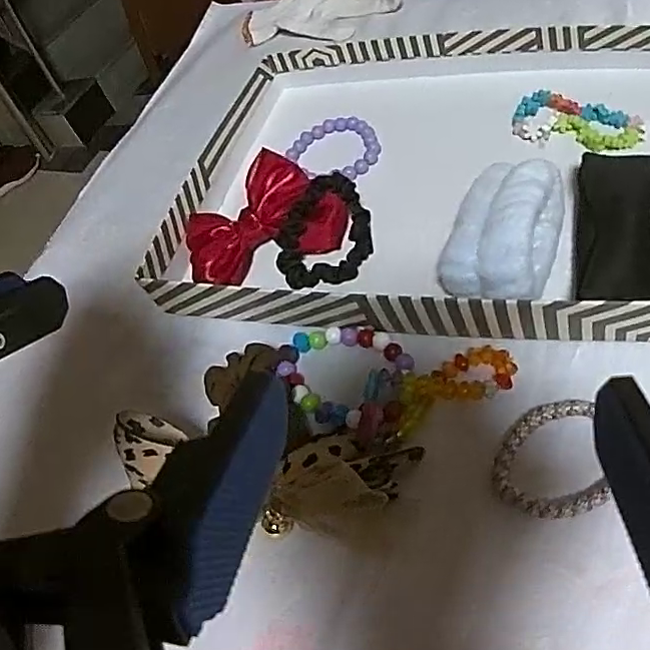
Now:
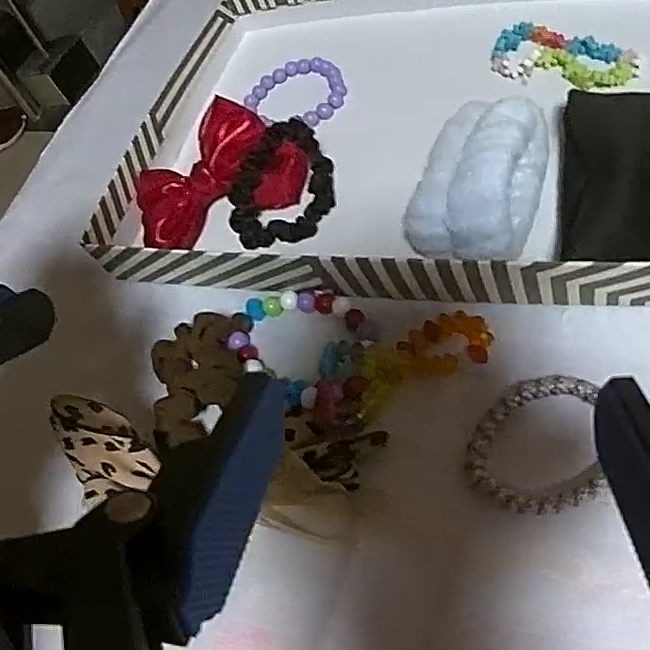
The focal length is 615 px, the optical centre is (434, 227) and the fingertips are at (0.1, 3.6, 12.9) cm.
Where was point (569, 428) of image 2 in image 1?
[583, 446]
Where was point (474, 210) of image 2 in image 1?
[500, 258]
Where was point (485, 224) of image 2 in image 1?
[509, 270]
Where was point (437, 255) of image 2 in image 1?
[468, 296]
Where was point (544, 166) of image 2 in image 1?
[560, 220]
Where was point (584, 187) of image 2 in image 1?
[595, 238]
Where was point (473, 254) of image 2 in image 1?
[500, 295]
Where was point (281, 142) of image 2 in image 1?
[324, 194]
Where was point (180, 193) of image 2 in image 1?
[229, 236]
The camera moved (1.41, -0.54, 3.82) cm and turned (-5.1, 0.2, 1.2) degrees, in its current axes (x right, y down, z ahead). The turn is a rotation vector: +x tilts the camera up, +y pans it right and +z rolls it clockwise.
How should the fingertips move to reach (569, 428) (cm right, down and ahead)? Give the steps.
Same point in image 1: (583, 446)
Lens distortion: too large to triangulate
Estimated depth ≈ 22.3 cm
Right of the camera ≈ 5.2 cm
Down from the camera ≈ 7.7 cm
From the fingertips = (right, down, depth) − fingertips = (5.2, 7.7, 22.3) − (0.1, 3.6, 12.9) = (5.1, 4.1, 9.4) cm
Between the fingers? no
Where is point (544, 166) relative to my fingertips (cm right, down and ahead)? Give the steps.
Same point in image 1: (560, 220)
Lens distortion: small
Without the rotation = (560, 220) rotated by (5.1, -0.2, -1.2) degrees = (558, 162)
Shift in x = 558 − 544 = 14 px
Pixels from centre = 558 − 434 = 124 px
Depth = (focal length × move right − pixels from centre × move ahead) ÷ shift = (615 × 1.41 − 124 × 3.82) ÷ 14 = (867.15 − 473.68) ÷ 14 = 393.47 ÷ 14 = 28.1 cm
Right of the camera = (x − centre x) × depth ÷ focal length = (544 − 434) × 28.1 ÷ 615 = 5.0 cm
Down from the camera = (y − centre y) × depth ÷ focal length = (166 − 227) × 28.1 ÷ 615 = -2.8 cm
From the fingertips = (right, down, depth) − fingertips = (5.0, -2.8, 28.1) − (0.1, 3.6, 12.9) = (4.9, -6.4, 15.2) cm
Between the fingers? no
